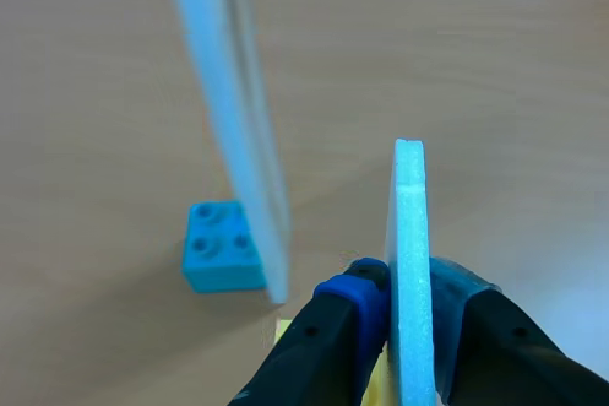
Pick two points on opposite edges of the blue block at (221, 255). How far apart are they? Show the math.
Physical size ≈ 3.5 cm
Endpoints: (218, 202), (224, 291)
Size in pixels = √((224 − 218)² + (291 − 202)²) = 89 px
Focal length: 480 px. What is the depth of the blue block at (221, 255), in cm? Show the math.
Depth = focal length × physical size ÷ size in pixels = 480 × 3.5 ÷ 89 = 18.9 cm
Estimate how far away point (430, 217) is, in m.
0.214
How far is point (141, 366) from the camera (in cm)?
17.8
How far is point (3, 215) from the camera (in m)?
0.211
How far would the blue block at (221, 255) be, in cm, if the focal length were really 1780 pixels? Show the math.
Depth = focal length × physical size ÷ size in pixels = 1780 × 3.5 ÷ 89 = 70.0 cm
